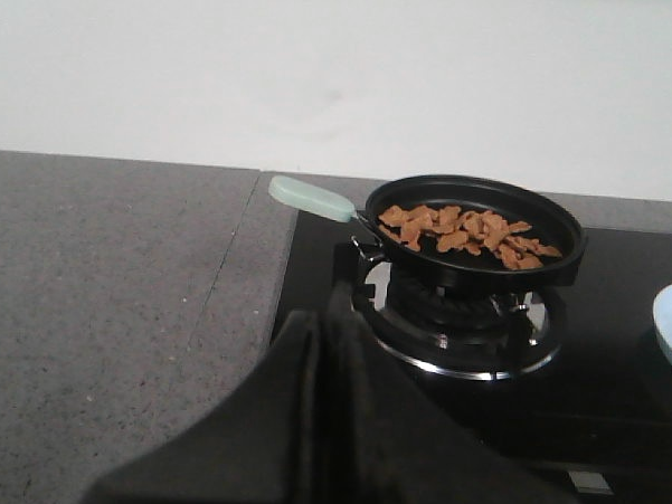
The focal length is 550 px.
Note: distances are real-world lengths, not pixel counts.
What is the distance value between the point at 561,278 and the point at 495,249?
5.7 centimetres

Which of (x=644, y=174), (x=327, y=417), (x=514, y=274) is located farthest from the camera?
(x=644, y=174)

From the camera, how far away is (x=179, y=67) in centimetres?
63.9

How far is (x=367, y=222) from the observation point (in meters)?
0.416

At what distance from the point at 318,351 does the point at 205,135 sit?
623 mm

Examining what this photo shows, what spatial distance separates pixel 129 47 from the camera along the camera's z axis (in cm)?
62.9

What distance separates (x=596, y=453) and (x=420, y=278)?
0.498 ft

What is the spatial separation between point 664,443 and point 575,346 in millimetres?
95

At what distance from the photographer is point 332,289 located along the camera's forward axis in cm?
47.2

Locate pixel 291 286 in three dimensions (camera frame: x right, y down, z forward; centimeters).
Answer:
(-3.9, 3.0, 48.5)

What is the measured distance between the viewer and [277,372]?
0.092m

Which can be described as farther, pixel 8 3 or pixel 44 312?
pixel 8 3

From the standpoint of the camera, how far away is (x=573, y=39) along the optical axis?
609 millimetres

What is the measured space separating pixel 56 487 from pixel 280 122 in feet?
1.551

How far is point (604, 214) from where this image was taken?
66.6 cm

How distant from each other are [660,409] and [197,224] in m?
0.437

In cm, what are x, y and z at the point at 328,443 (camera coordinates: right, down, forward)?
(-0.1, 3.3, 9.7)

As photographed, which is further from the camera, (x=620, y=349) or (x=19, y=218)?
(x=19, y=218)

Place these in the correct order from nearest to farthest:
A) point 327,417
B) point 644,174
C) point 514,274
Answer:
point 327,417 → point 514,274 → point 644,174

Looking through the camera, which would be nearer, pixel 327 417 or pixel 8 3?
pixel 327 417

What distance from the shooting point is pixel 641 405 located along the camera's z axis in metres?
0.391

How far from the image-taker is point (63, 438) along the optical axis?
33.9 cm

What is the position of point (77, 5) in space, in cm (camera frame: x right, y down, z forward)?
(-29.0, -27.7, 60.5)
